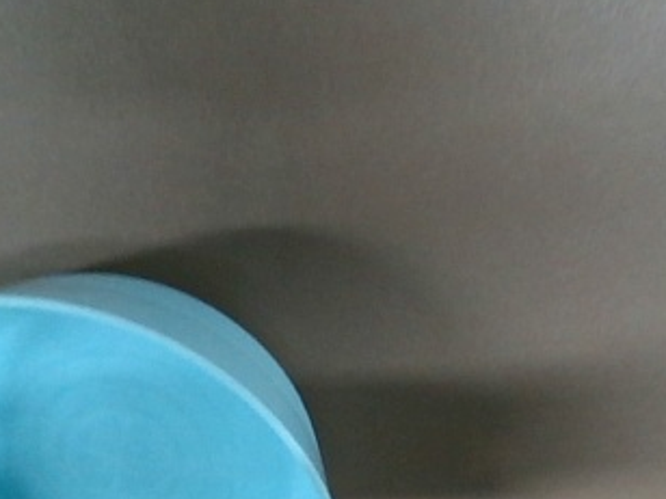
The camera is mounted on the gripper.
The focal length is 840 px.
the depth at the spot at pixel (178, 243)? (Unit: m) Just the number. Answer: 0.194
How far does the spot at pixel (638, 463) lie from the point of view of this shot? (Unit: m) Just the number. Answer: 0.197
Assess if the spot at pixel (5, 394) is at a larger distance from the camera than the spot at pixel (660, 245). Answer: yes
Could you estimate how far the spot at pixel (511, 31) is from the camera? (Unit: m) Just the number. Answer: 0.171
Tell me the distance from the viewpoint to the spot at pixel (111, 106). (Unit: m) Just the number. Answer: 0.185
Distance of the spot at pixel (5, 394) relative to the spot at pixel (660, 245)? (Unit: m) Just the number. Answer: 0.160
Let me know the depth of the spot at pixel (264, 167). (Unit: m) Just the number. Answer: 0.186
